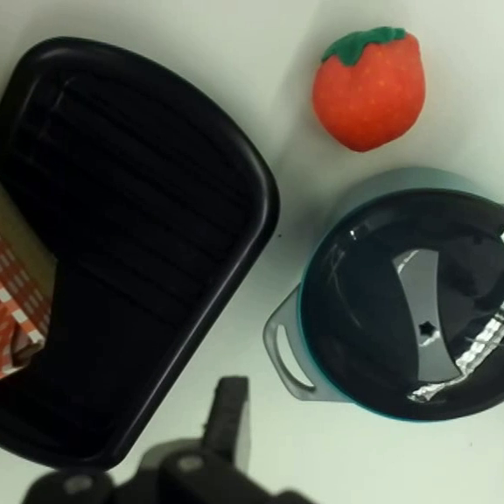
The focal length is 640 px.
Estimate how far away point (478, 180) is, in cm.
34.7
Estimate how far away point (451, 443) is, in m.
0.410
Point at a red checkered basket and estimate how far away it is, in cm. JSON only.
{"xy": [22, 302], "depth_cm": 27.1}
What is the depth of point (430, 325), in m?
0.276
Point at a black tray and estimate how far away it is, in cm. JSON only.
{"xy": [143, 176], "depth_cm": 36.4}
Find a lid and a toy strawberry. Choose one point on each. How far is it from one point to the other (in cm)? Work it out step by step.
Lid: at (359, 305), depth ≈ 28.6 cm
Toy strawberry: at (368, 92), depth ≈ 29.1 cm
Difference across the image ≈ 9.7 cm
Depth difference = 29.1 − 28.6 = 0.5 cm
Distance = √(difference across the image² + depth difference²) = √(9.7² + 0.5²) = 9.7 cm
